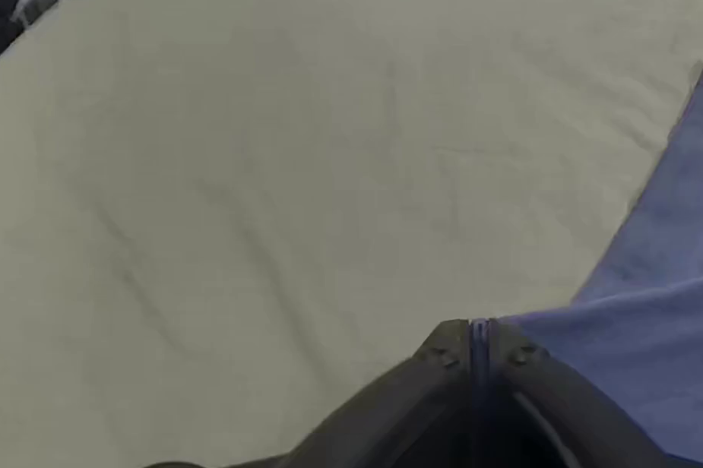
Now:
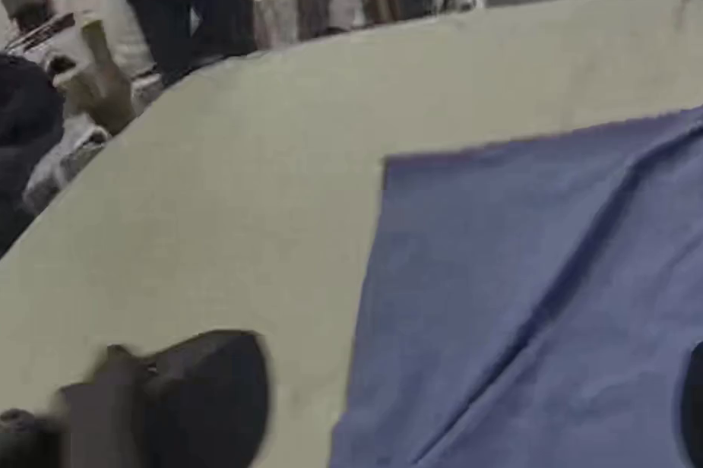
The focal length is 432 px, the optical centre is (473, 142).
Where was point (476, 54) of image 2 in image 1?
out of view
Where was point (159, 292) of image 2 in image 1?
[135, 191]
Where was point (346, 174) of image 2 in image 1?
[445, 50]
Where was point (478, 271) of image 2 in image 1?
[667, 275]
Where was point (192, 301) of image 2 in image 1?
[183, 223]
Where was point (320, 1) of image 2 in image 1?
out of view
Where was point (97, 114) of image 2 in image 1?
out of view
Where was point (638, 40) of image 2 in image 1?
out of view
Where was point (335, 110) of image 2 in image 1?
out of view
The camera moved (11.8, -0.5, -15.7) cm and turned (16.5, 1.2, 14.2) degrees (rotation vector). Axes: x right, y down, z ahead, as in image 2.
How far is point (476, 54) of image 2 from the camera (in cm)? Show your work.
In image 1: out of view, so can't triangulate
Depth by eye ≈ 80.2 cm
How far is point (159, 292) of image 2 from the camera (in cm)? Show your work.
In image 1: (135, 191)
Lens distortion: too large to triangulate
Depth by eye ≈ 36.1 cm
